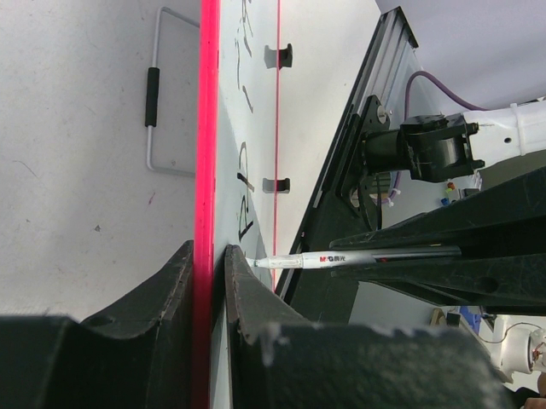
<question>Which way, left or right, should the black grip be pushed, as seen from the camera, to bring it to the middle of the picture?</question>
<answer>right</answer>
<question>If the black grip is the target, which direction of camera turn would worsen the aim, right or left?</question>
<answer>right</answer>
